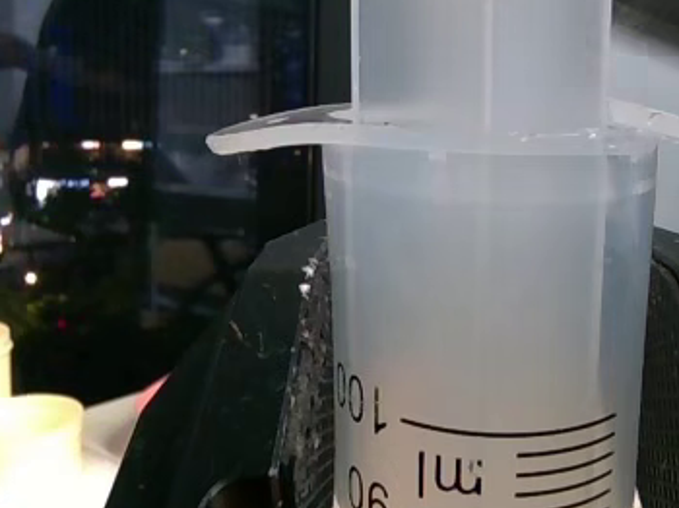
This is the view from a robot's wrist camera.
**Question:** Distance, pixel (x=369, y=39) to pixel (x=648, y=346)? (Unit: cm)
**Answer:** 4.4 cm

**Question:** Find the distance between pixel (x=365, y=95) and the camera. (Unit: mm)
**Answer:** 79 mm

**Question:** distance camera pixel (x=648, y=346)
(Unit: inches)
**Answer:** 3.2 in

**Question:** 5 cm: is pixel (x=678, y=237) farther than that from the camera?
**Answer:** Yes

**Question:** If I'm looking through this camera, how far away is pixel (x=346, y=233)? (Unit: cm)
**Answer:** 8.1 cm

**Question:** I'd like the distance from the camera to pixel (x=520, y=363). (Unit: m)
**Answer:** 0.073 m

